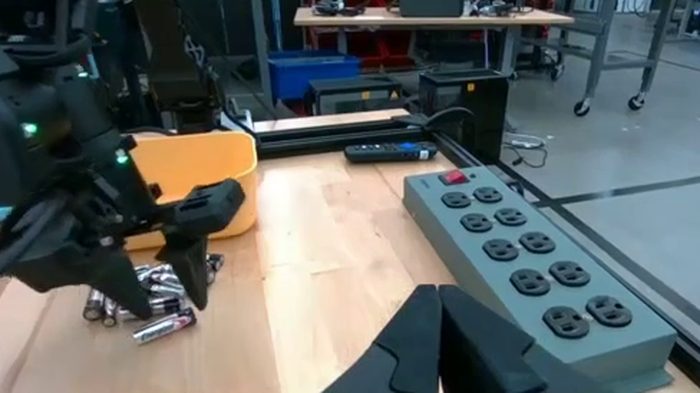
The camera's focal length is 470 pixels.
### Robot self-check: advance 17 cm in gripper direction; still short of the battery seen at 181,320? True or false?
true

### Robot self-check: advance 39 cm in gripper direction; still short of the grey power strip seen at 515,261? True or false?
false

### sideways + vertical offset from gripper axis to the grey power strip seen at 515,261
right 9.8 cm, then down 12.1 cm

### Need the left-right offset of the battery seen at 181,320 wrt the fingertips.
left 19.2 cm

